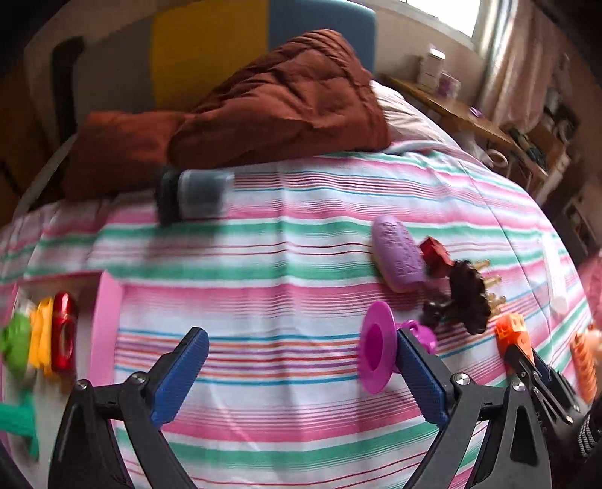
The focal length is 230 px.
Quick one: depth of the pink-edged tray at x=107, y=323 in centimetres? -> approx. 11.9 cm
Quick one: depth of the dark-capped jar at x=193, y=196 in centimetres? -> approx. 17.1 cm
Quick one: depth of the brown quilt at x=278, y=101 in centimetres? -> approx. 23.4 cm
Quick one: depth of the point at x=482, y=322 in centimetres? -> approx. 12.8 cm
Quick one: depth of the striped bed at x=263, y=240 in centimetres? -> approx. 19.6 cm
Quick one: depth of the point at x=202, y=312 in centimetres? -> approx. 15.5 cm
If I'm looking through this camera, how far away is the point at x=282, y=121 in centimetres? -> approx. 22.5 cm
